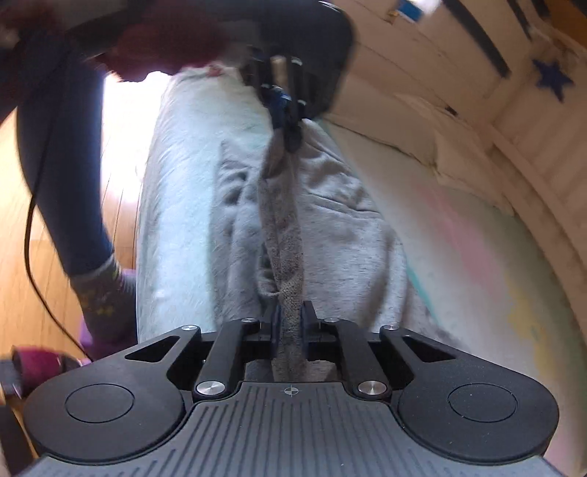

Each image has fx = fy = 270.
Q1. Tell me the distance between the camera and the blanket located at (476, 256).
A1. 16.6 inches.

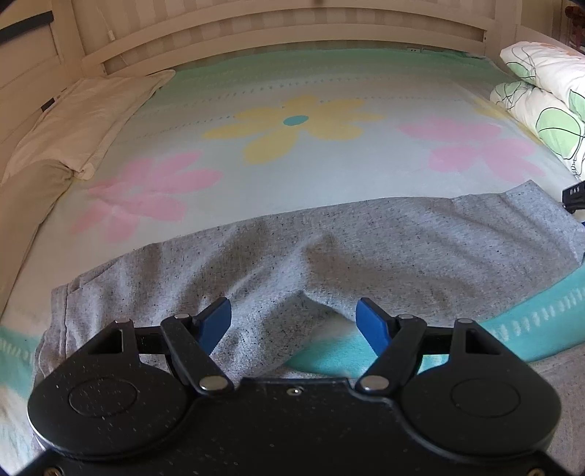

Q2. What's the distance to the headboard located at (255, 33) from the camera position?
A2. 30.7 inches.

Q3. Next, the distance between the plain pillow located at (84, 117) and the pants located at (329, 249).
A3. 31.6 inches.

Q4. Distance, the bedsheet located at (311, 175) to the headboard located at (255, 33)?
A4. 32.6 inches.

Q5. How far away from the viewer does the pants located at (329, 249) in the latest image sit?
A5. 10.8 inches.

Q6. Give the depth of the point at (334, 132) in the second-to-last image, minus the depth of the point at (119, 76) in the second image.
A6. -12.1 inches.

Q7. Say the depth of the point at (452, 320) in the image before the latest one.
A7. 11.5 inches.

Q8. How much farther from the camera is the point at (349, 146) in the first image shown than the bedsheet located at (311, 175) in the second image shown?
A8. 2.6 inches.

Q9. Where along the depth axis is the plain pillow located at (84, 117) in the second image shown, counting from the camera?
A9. 21.0 inches.

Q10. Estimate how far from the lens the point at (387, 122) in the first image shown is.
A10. 22.8 inches.

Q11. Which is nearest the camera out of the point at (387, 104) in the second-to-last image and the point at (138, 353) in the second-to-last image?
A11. The point at (138, 353) in the second-to-last image.

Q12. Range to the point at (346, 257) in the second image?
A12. 10.5 inches.

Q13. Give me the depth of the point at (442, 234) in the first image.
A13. 15.8 inches.

